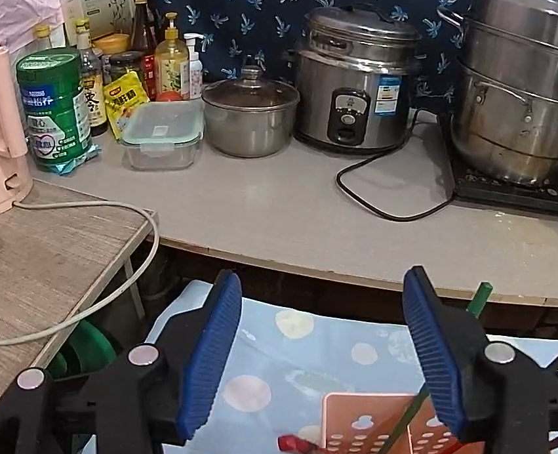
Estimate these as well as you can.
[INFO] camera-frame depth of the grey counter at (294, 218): 60.9 cm
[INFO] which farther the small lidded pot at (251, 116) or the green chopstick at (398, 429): The small lidded pot
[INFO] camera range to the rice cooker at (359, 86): 67.5 cm
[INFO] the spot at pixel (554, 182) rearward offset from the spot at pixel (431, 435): 33.2 cm
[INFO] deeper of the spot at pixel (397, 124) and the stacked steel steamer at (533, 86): The spot at pixel (397, 124)
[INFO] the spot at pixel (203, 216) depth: 60.5 cm
